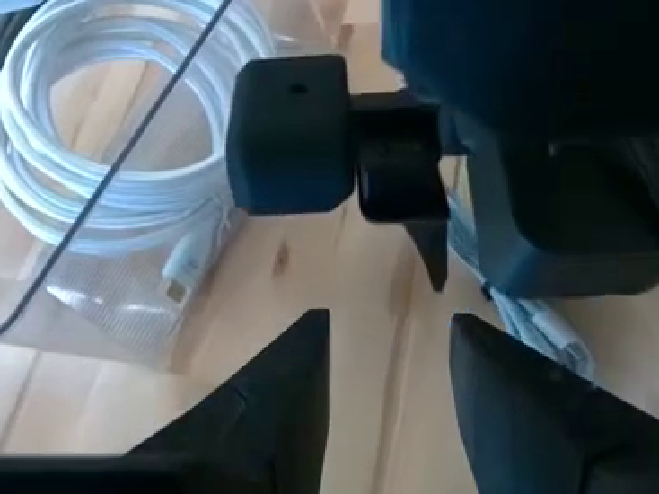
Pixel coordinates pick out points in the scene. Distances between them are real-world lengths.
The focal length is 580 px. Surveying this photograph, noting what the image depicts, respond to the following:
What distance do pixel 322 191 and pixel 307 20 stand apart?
0.737 feet

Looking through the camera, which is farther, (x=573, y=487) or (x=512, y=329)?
(x=512, y=329)

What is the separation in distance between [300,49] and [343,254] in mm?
144

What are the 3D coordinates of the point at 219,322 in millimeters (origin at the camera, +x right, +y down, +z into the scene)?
(-57, 39, 302)

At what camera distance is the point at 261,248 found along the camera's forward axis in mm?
310

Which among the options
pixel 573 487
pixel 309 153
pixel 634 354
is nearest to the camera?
pixel 573 487

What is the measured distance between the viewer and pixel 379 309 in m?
0.27

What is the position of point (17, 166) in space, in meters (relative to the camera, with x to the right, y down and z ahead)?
(-0.158, -0.041, 0.294)

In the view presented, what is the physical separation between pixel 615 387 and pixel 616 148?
13.2 centimetres

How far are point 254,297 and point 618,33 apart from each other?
0.25 metres

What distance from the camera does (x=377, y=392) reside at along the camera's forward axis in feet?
0.85

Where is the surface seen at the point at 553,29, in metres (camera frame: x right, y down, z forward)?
(0.028, -0.027, 0.070)

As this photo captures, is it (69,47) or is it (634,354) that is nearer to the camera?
(634,354)

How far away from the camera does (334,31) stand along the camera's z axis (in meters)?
0.35

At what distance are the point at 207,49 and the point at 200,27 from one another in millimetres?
12

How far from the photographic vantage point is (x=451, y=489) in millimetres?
233

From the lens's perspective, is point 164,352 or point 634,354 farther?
point 164,352

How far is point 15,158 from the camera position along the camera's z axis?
29.5cm

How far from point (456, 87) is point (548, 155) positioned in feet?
0.20

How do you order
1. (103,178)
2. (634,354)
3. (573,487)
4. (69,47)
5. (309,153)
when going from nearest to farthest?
(573,487)
(309,153)
(634,354)
(103,178)
(69,47)

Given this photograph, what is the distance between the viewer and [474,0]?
70 millimetres

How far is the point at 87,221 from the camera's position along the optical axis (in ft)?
0.94

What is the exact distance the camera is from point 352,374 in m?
0.27
